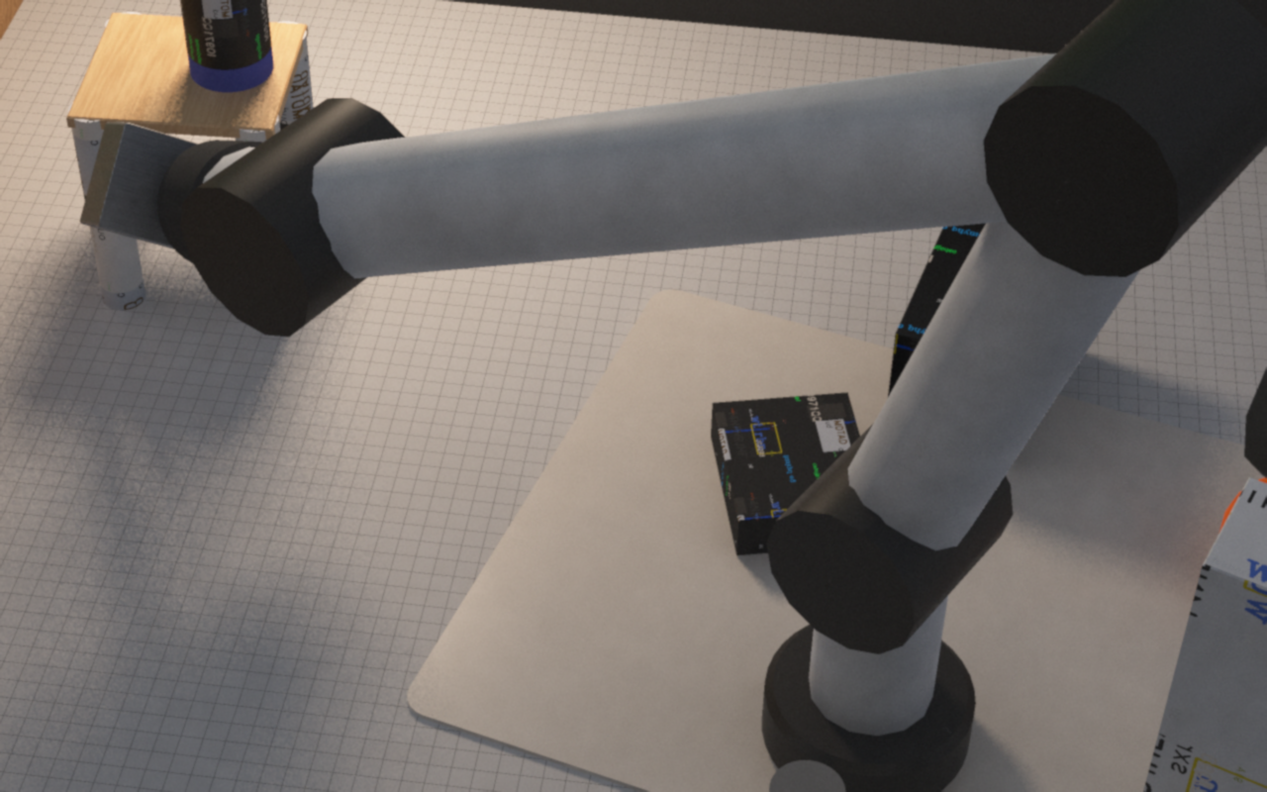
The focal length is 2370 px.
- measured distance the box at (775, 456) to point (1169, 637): 0.22 m
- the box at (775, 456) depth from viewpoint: 1.25 m
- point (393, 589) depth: 1.22 m
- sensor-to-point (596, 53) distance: 1.57 m
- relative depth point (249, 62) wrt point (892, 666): 0.22 m
